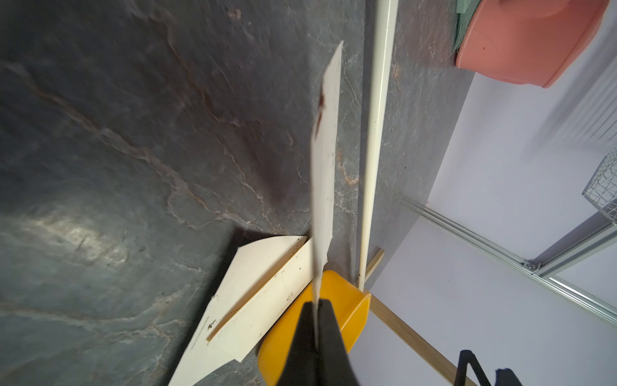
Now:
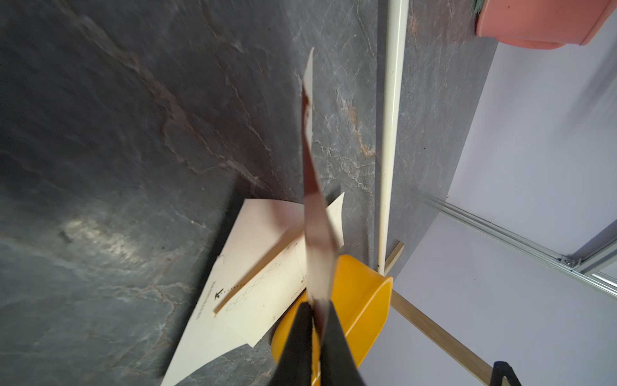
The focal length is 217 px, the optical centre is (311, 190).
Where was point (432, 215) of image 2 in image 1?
[412, 220]
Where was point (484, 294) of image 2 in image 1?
[456, 295]
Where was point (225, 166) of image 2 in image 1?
[221, 218]
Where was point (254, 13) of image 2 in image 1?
[250, 94]
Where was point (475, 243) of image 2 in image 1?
[450, 247]
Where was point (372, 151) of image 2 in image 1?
[356, 180]
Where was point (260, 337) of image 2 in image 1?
[247, 351]
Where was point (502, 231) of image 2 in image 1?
[475, 236]
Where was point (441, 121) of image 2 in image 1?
[421, 142]
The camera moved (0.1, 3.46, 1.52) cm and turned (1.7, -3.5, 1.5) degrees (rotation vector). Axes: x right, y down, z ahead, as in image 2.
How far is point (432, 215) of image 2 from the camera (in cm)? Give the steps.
In image 1: (412, 220)
Lens distortion: small
Corrected for the turn = (412, 220) rotated by (-1.7, 3.5, -1.5) degrees = (430, 225)
Disparity in y = 225 − 215 = 10 px
Pixels from centre = 225 − 190 = 35 px
Depth = (focal length × move down − pixels from centre × move ahead) / disparity = (217 × 3.46 − 35 × 1.52) / 10 = (750.82 − 53.2) / 10 = 697.62 / 10 = 69.8 cm
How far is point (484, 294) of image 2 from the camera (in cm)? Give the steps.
In image 1: (456, 295)
Lens distortion: small, but non-square pixels can throw off triangulation
Estimated depth ≈ 66.5 cm
